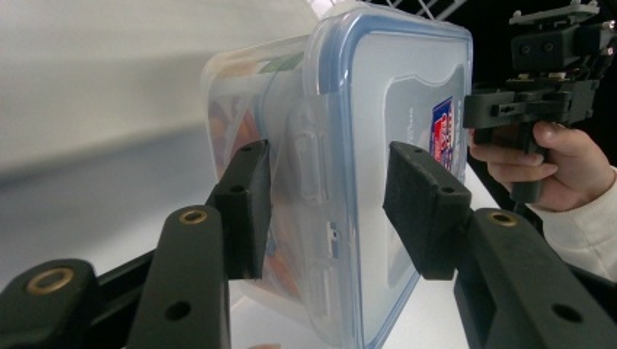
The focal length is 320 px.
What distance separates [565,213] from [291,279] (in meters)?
0.31

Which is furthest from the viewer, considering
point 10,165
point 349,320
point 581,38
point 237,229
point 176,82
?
point 581,38

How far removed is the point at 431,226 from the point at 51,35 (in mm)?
203

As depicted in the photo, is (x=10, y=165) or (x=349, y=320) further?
(x=10, y=165)

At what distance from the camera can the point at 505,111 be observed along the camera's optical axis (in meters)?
0.22

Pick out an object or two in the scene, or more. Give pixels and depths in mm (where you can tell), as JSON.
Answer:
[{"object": "side latch", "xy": [306, 159], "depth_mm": 103}, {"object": "container", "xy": [386, 87]}]

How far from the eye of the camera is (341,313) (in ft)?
0.36

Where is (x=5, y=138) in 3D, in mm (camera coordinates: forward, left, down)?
(128, 124, -15)

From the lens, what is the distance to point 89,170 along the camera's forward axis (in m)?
0.15

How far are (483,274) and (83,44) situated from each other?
0.21 metres

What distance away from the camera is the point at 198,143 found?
0.658ft

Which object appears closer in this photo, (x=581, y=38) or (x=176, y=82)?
(x=176, y=82)

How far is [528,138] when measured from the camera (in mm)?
250

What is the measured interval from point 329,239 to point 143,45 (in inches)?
6.99

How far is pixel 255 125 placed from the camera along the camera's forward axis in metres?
0.12

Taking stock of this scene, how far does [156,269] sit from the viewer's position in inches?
2.24

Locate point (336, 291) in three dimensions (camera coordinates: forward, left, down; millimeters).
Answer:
(109, -10, 40)

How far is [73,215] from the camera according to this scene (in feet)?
0.46
